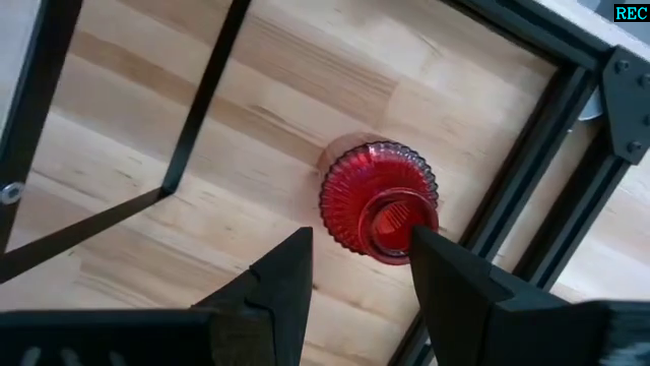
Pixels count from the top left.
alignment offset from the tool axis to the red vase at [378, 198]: Right: 0.7 cm, up: 0.7 cm
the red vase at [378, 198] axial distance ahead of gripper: 1.8 cm
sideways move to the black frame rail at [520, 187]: Right: 12.9 cm
